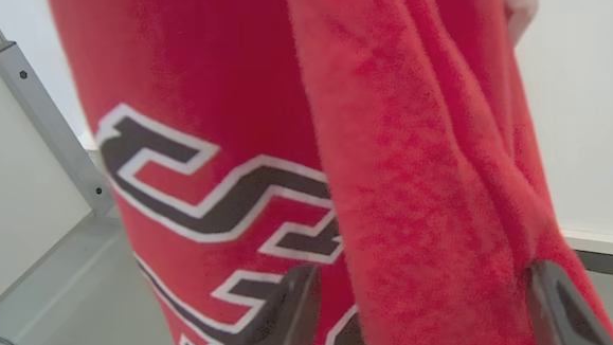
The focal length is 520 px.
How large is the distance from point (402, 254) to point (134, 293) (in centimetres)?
90.8

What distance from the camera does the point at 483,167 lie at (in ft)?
0.34

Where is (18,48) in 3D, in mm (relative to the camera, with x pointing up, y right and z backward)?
(175, -411, -917)

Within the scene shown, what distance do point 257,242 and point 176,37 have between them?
4.8 cm

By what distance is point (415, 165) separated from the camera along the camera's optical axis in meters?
0.10

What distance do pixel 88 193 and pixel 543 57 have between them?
0.79 meters

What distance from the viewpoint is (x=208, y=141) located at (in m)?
0.13

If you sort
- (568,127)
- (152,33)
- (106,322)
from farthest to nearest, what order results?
(106,322), (568,127), (152,33)

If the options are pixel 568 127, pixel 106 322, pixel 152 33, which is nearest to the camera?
pixel 152 33

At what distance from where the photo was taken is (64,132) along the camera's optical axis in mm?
967

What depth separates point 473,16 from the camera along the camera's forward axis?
11.1 centimetres

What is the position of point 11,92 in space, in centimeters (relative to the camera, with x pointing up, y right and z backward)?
(11.2, -43.0, -92.6)

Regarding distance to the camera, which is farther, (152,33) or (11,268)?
(11,268)

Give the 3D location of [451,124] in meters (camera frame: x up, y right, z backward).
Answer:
(0.010, 0.030, -0.107)

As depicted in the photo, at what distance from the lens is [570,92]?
56.3 centimetres

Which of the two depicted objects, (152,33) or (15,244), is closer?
(152,33)

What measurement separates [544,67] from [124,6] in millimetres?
544

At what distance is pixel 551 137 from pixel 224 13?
1.872ft

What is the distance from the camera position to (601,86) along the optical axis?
1.770 ft

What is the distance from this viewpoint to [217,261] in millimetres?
138

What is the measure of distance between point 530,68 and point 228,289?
1.766 feet

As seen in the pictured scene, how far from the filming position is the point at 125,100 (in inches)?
5.06
